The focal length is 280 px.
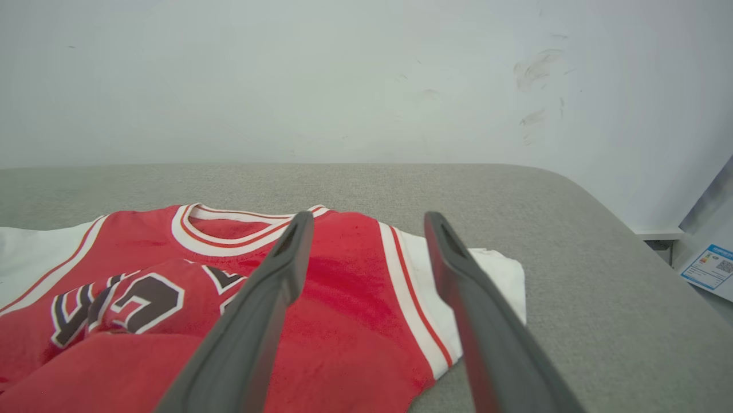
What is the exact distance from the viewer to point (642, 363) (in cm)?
18.4

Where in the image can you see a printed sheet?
(709,267)

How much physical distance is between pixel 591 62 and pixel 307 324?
639 millimetres

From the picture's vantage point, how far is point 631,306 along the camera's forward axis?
223 millimetres

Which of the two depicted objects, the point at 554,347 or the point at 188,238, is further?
the point at 188,238

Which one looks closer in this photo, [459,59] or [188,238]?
[188,238]

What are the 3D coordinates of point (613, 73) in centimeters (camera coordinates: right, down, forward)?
(46.3, -24.2, 50.2)

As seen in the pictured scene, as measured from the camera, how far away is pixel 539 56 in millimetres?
487

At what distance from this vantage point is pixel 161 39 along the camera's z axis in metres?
0.46

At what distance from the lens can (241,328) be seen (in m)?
0.07

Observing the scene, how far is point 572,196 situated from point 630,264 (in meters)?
0.13

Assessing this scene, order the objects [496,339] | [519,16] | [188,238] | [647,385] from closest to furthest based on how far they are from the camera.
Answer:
1. [496,339]
2. [647,385]
3. [188,238]
4. [519,16]

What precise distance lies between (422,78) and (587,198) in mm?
323

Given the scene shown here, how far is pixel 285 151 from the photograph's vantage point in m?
0.58

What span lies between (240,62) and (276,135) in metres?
0.14

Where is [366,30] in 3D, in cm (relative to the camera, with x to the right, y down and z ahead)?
(0.3, -28.6, 46.0)

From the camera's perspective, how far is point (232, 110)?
1.740 ft

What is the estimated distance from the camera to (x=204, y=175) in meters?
0.39
